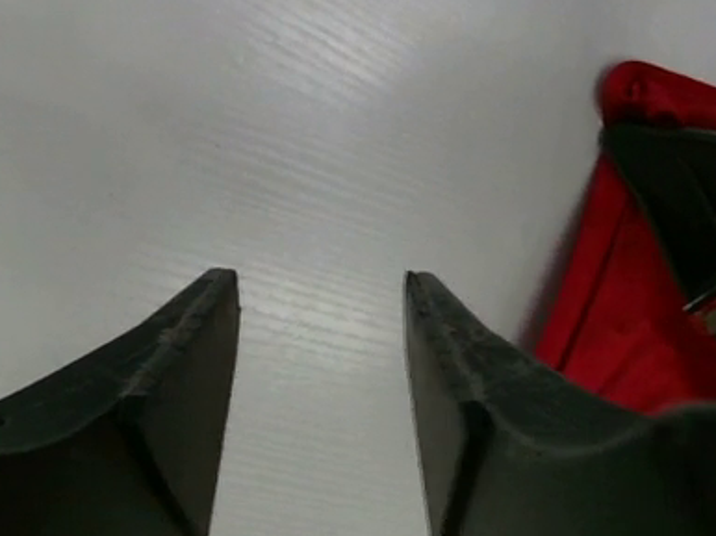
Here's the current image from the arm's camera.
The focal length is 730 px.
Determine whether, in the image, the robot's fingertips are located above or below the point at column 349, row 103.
Below
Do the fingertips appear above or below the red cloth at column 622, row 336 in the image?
Above
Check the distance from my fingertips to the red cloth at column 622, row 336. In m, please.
About 0.235 metres
